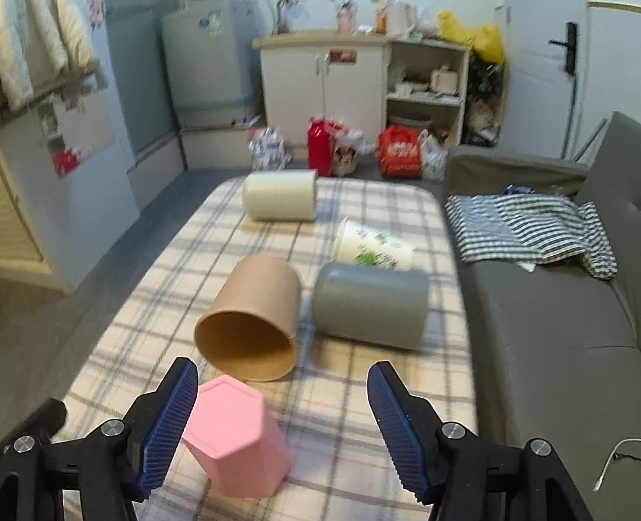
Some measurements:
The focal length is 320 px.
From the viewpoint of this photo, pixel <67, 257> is 103.9 cm away.
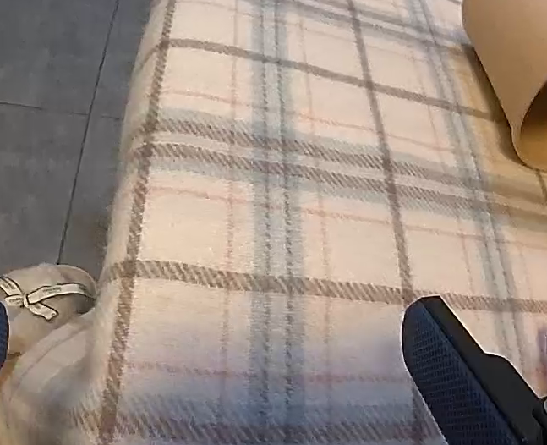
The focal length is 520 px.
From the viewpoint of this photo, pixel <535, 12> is 19.9 cm away.
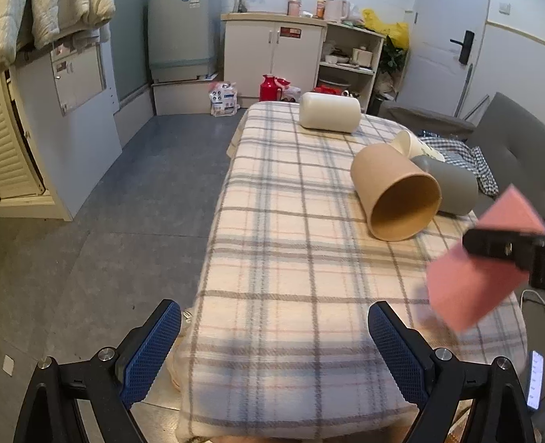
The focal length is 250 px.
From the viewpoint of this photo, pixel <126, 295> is 69.0 cm away.
